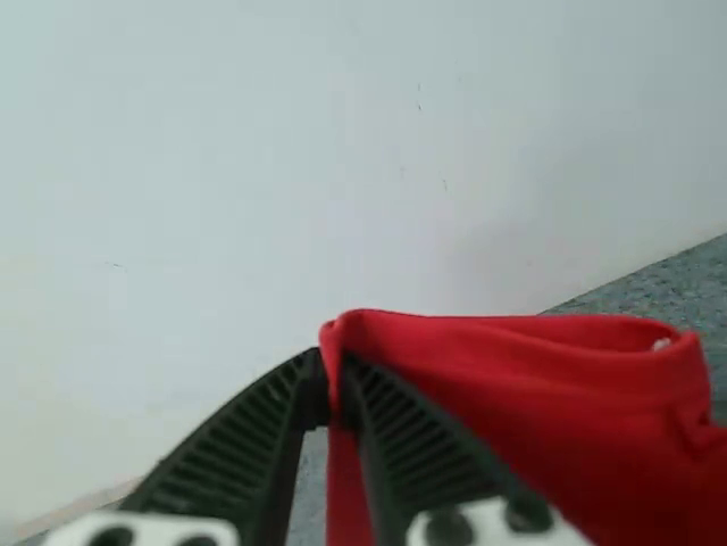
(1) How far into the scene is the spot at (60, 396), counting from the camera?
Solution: approx. 39.8cm
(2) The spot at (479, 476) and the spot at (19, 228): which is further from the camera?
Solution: the spot at (19, 228)
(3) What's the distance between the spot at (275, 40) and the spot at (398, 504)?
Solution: approx. 26.7cm
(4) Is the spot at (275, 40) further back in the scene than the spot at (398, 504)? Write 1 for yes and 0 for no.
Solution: 1
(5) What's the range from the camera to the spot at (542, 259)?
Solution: approx. 37.6cm
